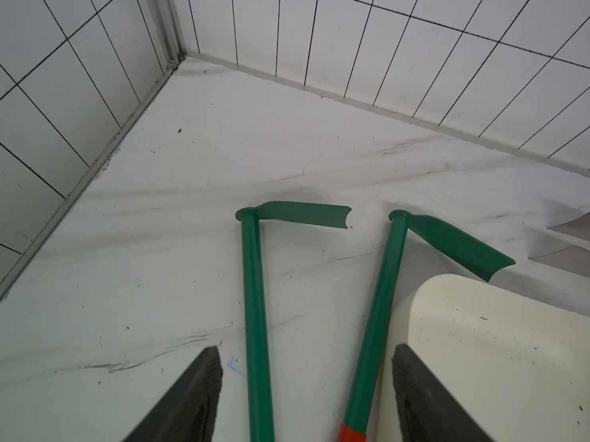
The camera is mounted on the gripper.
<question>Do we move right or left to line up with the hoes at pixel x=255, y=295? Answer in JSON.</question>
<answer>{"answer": "left"}</answer>
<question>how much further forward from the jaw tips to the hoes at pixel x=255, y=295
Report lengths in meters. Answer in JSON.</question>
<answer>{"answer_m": 0.15}</answer>
